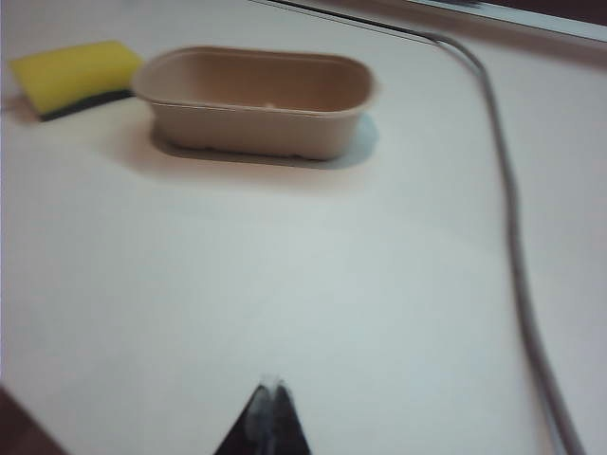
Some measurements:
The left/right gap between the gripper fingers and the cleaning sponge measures 20.8cm to the left.
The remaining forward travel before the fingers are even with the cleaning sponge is 31.6cm.
